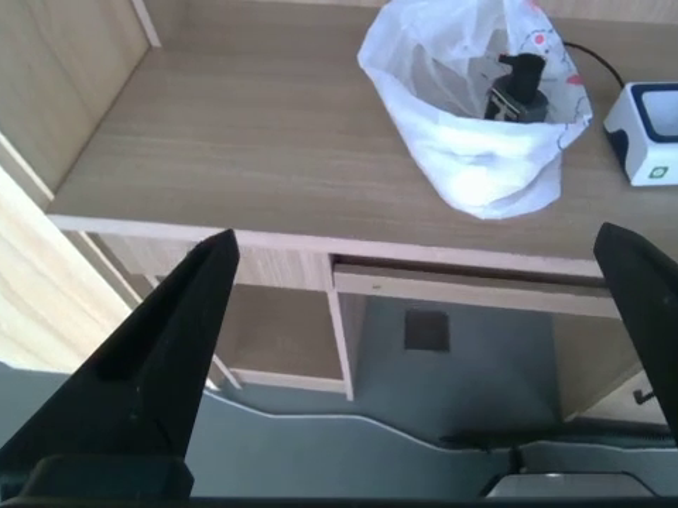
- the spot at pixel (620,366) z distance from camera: 0.81 m
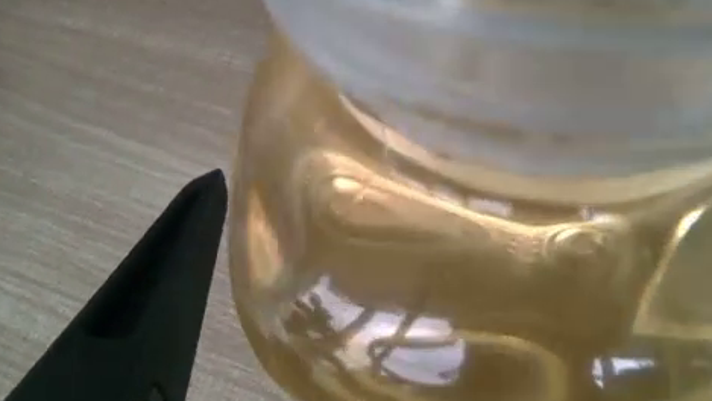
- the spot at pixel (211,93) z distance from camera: 0.23 m
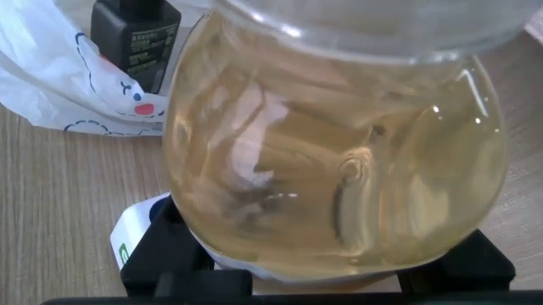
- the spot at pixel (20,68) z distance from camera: 0.21 m
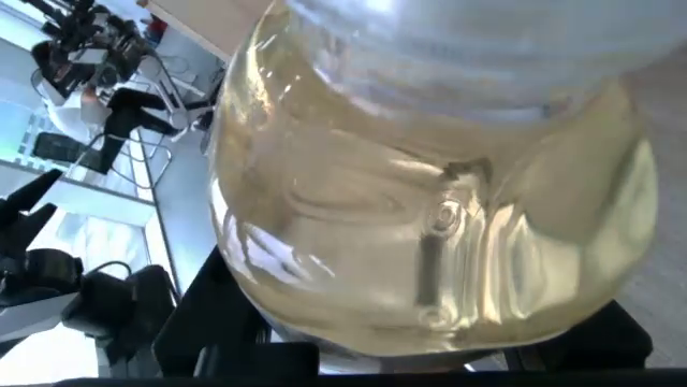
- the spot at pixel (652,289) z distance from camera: 0.27 m
